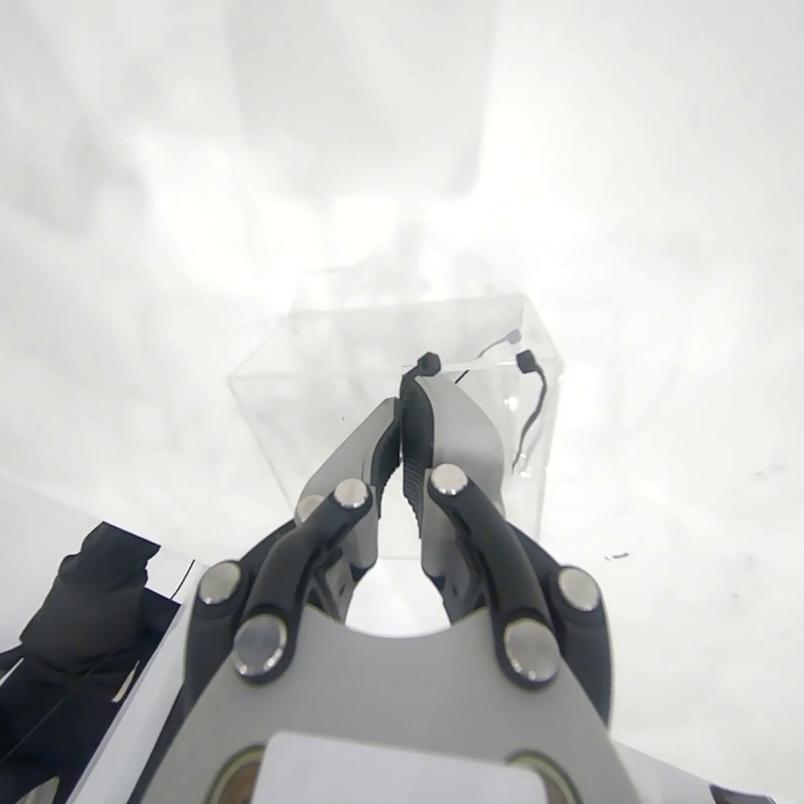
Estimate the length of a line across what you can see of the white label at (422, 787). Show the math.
Real span ≈ 3.6 cm
Opposite edges: (256, 787), (544, 787)
Span in pixels = 544 - 256 = 288 px
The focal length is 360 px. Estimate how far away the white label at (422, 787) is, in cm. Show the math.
Depth = focal length × real span / span in pixels = 360 × 3.6 / 288 = 4.5 cm
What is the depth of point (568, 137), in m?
0.097
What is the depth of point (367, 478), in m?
0.091
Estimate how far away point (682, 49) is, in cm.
8.6
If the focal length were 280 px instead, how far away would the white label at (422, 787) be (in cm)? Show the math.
Depth = focal length × real span / span in pixels = 280 × 3.6 / 288 = 3.5 cm
